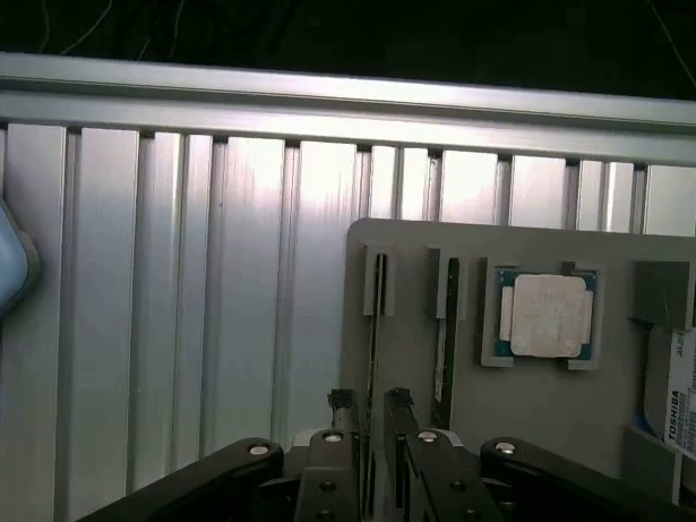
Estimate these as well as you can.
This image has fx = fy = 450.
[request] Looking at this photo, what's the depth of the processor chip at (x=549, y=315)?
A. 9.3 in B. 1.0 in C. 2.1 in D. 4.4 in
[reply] A
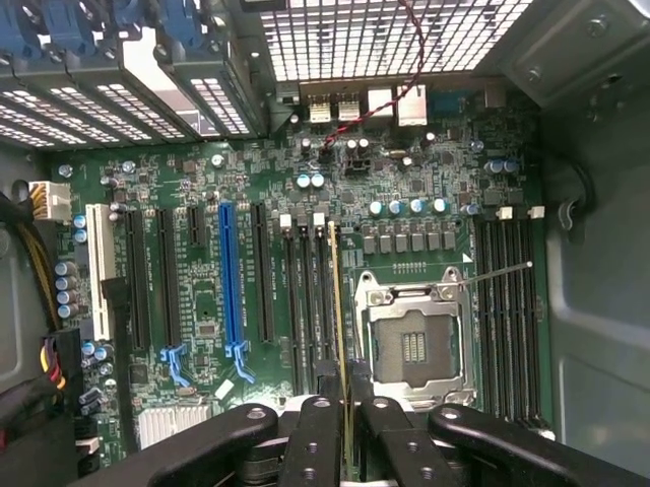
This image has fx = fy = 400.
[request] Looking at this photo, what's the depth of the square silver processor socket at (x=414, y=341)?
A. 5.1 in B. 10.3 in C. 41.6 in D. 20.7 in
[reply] B
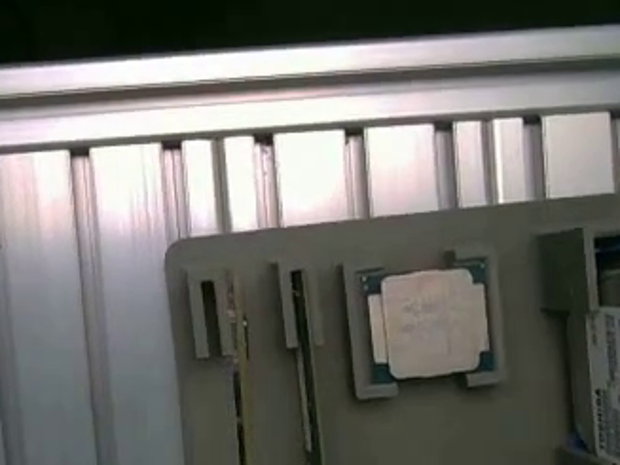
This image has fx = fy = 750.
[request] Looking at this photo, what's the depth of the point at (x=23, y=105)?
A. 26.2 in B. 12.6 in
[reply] B
